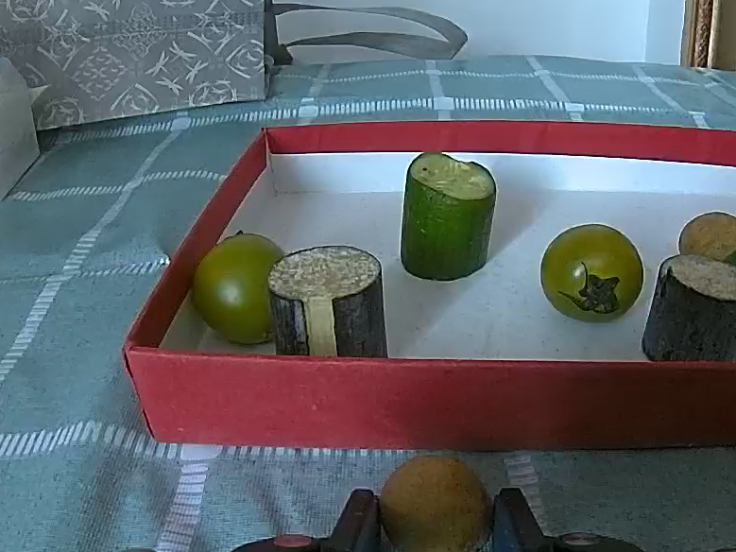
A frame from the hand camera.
Does the green tomato @ (591, 267) fail to be nearer the camera than the small brown round fruit @ (434, 505)?
Yes.
If the green tomato @ (591, 267) were moved to the other side of the small brown round fruit @ (434, 505), which way would it travel in the picture, left or right?
Left.
Of the green tomato @ (591, 267) or the small brown round fruit @ (434, 505), which one would someone be wrong to call the one on the right in this photo?
The small brown round fruit.
With y measured upward from the image's bottom edge, is the y of the green tomato @ (591, 267) less than the y of the small brown round fruit @ (434, 505)?
No.
The red tray @ (193, 394) would fall on which page of a book spread, left or right, if the image is printed as-is?
Left.
Were the photo printed and hung upside down on a wall, which of the small brown round fruit @ (434, 505) or the green tomato @ (591, 267) would be seen nearer the floor?
The green tomato.
